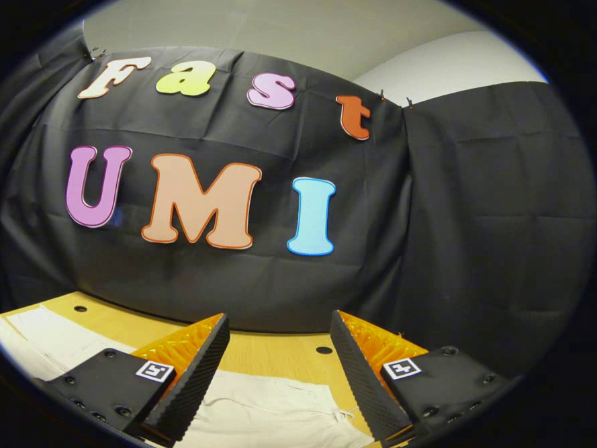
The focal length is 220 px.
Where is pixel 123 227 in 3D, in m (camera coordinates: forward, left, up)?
(0.509, 0.544, -0.012)

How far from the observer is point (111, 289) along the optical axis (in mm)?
486

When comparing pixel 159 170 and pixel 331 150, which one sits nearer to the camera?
pixel 159 170

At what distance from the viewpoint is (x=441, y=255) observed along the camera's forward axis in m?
0.770

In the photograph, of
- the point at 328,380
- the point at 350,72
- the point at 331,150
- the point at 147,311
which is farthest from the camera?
the point at 350,72

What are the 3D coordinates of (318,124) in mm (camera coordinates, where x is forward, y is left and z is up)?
(841, -96, 489)

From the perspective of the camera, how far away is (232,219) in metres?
0.656

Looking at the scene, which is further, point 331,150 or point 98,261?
point 331,150

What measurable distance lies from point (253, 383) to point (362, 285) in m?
0.580

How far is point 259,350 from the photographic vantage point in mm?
543

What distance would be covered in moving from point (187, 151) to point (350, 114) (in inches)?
31.28

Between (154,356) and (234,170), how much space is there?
67.6cm

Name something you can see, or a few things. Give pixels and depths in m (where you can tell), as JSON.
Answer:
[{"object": "trousers", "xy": [265, 413]}, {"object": "table", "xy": [279, 353], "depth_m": 0.539}]

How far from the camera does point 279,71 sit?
0.837m

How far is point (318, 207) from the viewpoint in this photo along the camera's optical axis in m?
0.791

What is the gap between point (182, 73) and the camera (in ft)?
2.000

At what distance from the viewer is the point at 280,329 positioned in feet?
2.197

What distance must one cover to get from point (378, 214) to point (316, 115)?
1.845 feet
